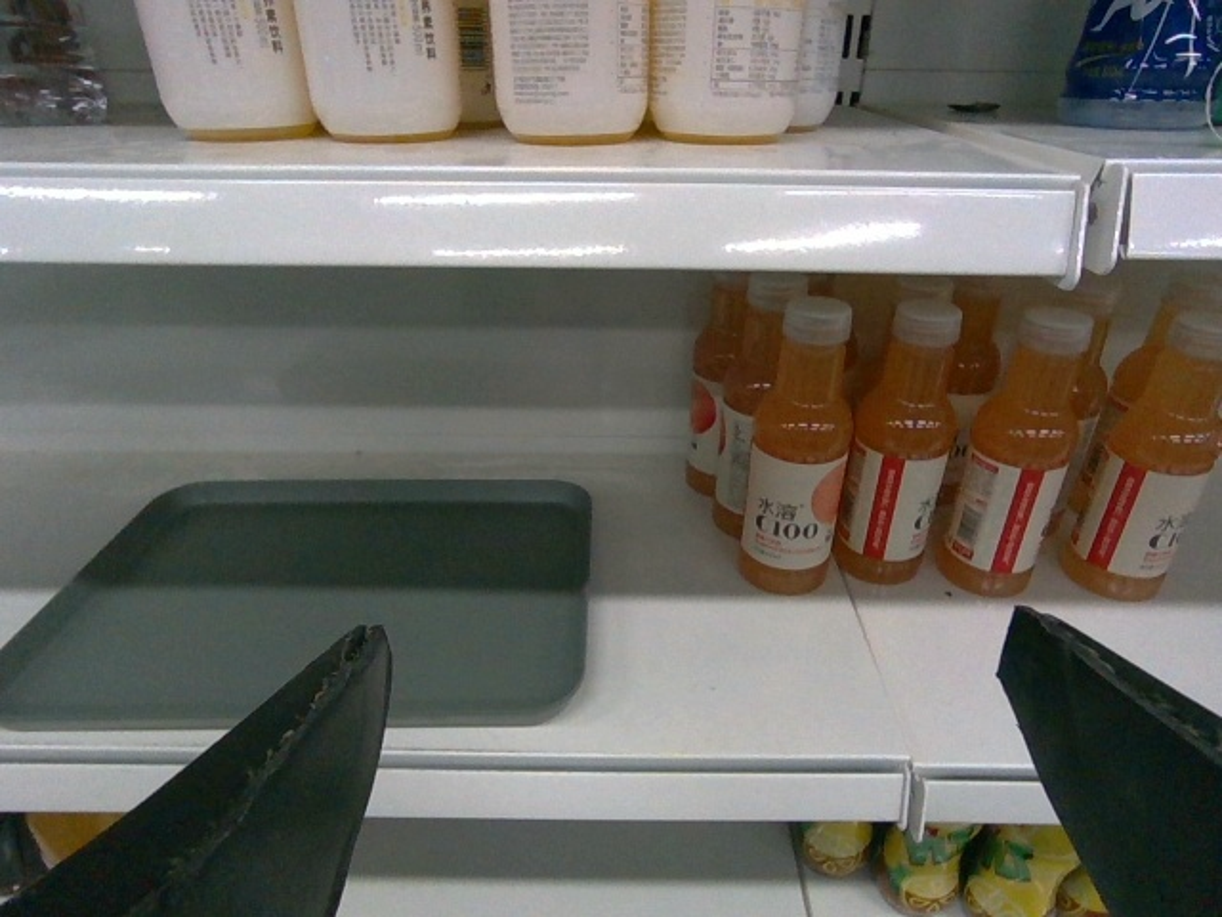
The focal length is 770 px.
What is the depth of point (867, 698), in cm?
44.3
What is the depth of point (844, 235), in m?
0.267
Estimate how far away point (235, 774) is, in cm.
7.1
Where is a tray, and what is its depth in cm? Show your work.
Location: (472, 600)
Opposite edges: (47, 606), (586, 601)
Size in the image = √((586 − 47)² + (606 − 601)²) = 539 px
True size ≈ 34.5 cm
Depth = focal length × true size ÷ size in the image = 770 × 34.5 ÷ 539 = 49.3 cm
